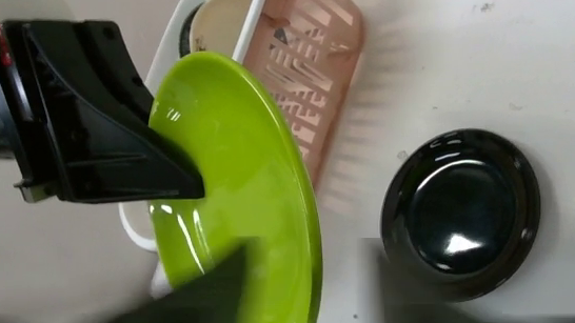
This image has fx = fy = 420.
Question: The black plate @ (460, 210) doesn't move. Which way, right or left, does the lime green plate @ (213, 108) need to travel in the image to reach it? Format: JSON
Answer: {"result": "right"}

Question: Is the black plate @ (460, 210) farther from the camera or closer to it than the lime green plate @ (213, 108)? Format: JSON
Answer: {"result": "farther"}

